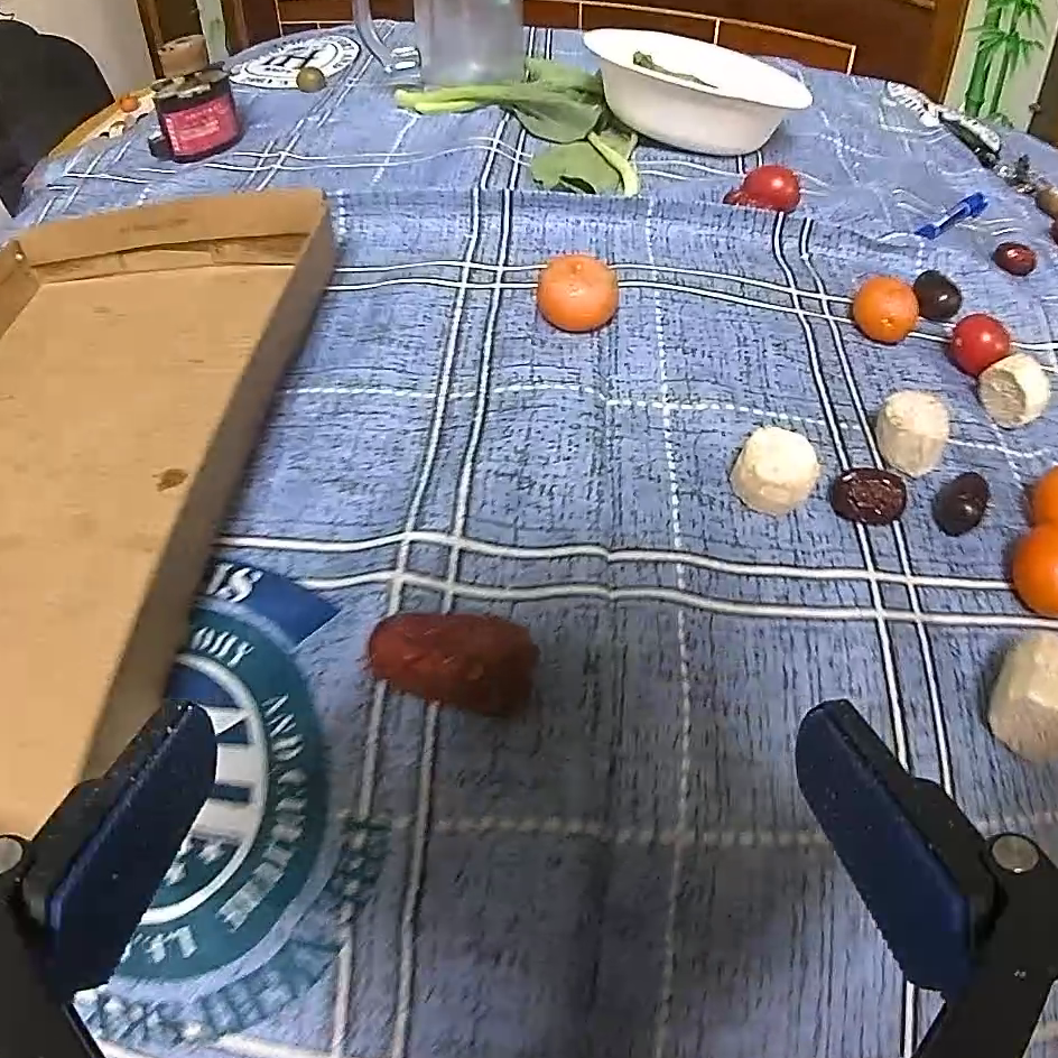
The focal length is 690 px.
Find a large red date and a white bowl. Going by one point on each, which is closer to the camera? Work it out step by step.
Large red date: pixel (453, 661), depth ~ 16.9 cm
White bowl: pixel (697, 90), depth ~ 32.4 cm
Comparison: 16.9 < 32.4
Closer to the camera: large red date
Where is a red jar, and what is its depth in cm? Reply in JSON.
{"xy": [195, 118], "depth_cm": 38.6}
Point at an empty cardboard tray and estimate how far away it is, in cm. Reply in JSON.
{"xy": [42, 465], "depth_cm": 23.5}
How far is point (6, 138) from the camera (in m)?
0.848
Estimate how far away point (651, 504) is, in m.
0.221
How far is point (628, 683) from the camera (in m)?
0.184
